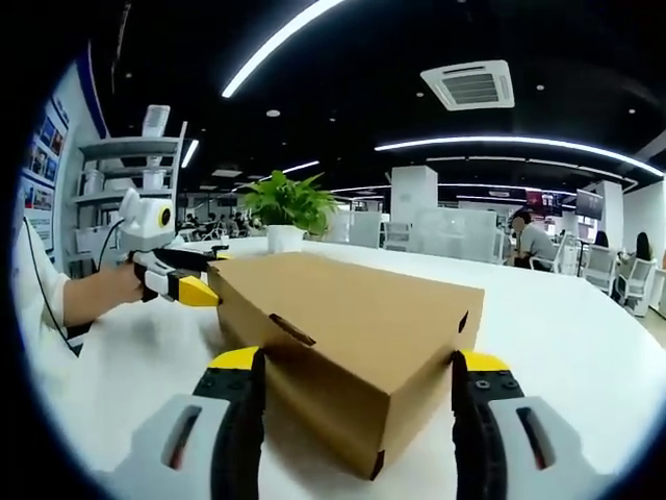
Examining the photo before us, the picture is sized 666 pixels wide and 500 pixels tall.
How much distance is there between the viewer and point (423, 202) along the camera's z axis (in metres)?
5.002

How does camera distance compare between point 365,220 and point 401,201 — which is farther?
point 401,201

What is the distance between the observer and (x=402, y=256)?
0.941 meters

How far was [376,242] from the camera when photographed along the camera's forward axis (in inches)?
75.44

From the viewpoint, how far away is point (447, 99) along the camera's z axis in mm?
1940

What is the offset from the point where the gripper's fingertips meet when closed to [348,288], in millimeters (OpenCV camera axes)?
(-13, -29, 37)

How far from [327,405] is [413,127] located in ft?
13.182

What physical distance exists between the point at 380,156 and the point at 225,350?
521.4 centimetres

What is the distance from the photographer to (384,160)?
4.982 m

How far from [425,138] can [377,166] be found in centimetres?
172.8

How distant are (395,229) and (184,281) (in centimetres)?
367.8

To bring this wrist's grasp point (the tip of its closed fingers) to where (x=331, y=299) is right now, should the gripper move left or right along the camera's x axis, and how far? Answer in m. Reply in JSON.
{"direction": "left", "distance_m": 0.024}

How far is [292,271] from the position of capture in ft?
0.685

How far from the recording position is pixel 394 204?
510.7cm

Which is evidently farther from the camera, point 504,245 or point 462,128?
point 462,128

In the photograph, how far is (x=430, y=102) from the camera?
2398 millimetres

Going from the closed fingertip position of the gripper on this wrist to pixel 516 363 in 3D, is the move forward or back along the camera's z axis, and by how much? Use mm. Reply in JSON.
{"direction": "forward", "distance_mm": 50}

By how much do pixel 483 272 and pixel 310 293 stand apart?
0.691 m

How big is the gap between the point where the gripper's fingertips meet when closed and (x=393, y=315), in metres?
0.025

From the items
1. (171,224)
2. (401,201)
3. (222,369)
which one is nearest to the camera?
(222,369)

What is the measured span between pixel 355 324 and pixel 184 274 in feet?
0.665

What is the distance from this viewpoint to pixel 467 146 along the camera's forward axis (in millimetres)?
3667

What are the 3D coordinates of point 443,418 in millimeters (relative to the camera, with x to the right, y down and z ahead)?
(73, 128, 124)

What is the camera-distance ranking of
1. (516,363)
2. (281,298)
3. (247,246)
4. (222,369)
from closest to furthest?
(222,369)
(281,298)
(516,363)
(247,246)

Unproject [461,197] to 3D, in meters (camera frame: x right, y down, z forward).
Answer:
(2.935, -1.489, 5.155)

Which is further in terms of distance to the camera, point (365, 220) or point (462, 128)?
point (462, 128)

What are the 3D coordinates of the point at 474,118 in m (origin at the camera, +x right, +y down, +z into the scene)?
(1.913, -2.101, 2.522)
